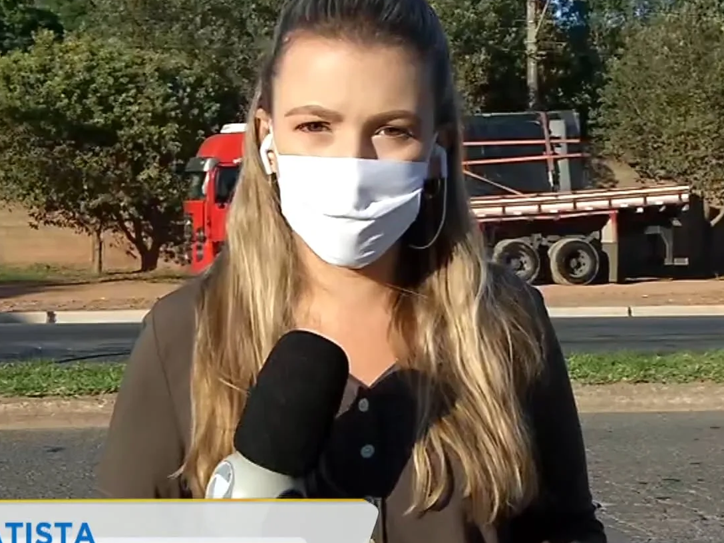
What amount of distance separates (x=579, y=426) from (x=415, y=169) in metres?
0.47

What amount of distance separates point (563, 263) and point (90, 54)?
9.56m

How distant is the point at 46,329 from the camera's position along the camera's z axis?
14919 mm

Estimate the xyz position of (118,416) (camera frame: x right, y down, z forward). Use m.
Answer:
(-0.33, 0.20, 1.76)

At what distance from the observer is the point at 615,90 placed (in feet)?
88.0

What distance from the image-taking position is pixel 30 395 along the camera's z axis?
26.9 ft

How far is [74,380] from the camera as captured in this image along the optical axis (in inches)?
342

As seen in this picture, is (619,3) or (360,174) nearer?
(360,174)

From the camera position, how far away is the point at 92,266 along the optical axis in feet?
83.6

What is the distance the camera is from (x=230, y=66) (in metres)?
29.2

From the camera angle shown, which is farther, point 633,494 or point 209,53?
point 209,53

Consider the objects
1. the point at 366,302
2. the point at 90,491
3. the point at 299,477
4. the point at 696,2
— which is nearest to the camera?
the point at 299,477

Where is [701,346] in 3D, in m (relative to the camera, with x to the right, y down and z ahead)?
(3.16, 0.70, 12.10)

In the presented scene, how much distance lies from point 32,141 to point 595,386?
17.3 metres

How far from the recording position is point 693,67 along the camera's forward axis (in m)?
25.6

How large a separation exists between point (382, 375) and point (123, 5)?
3260 centimetres

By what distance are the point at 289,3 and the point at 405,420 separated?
0.62 m

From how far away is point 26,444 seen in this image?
748cm

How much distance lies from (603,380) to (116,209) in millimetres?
17161

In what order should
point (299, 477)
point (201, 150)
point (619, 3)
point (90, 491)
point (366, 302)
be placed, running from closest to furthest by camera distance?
point (299, 477)
point (366, 302)
point (90, 491)
point (201, 150)
point (619, 3)

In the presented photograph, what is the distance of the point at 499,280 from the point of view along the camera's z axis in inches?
74.2

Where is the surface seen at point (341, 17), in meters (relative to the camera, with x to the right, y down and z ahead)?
(-0.03, -0.34, 1.72)
